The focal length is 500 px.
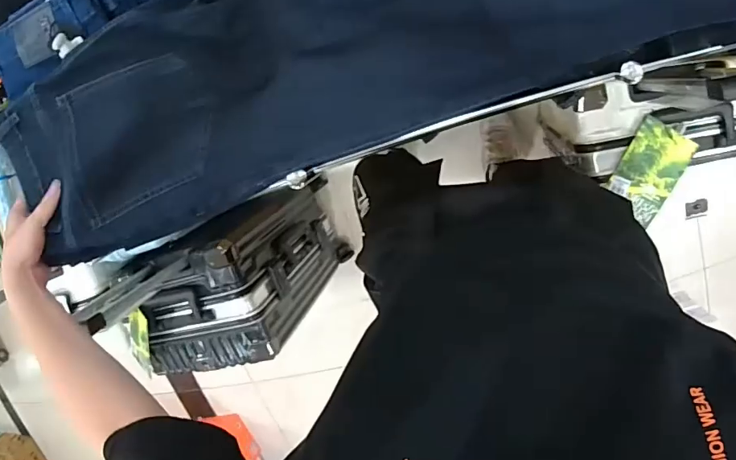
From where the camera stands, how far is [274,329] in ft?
3.24

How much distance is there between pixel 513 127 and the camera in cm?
122.4

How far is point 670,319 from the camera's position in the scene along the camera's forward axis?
0.26 m

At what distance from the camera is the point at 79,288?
3.419ft

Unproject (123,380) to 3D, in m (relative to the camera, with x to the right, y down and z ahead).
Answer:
(-0.260, 0.156, 0.457)

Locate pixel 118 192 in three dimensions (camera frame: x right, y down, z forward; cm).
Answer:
(-28.2, -3.7, 50.4)

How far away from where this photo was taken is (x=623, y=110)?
67.4 cm

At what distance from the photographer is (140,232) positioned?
0.53 meters

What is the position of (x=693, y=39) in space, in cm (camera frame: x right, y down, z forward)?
(32.4, -19.4, 39.6)

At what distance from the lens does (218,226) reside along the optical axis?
1220mm

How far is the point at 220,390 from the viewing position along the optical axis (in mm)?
1844

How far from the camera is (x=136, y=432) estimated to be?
0.39 m
